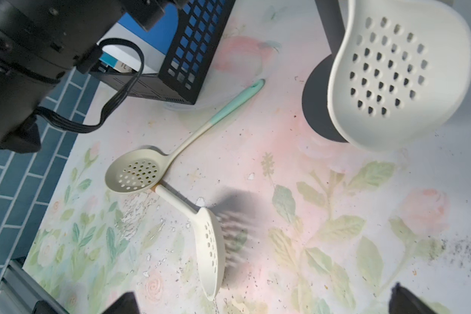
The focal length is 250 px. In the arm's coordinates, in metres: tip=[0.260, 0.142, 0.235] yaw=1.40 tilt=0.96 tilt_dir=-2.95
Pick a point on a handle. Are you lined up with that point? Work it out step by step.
Handle: pixel (255, 88)
Where the gripper would land if lowered straight down: (352, 283)
Offset right in the picture ~ -0.118 m
Offset up in the picture ~ 0.279 m
Picture right, in the arm's axes = (cos(yaw), sin(yaw)) = (cos(1.40), sin(1.40)) = (0.170, 0.985)
Picture up, in the arm's axes = (-sin(yaw), cos(yaw)) = (-0.985, 0.170)
Move = offset right * picture right + offset up * picture up = -0.118 * (0.170, 0.985) + 0.279 * (-0.985, 0.170) = (-0.295, -0.069) m
New position = tip + move = (0.260, 0.142) + (-0.295, -0.069) = (-0.035, 0.073) m
Distance to move = sqrt((-0.295)**2 + (-0.069)**2) = 0.303 m
Lined up (within 0.02 m)? 0.303 >= 0.02, so no
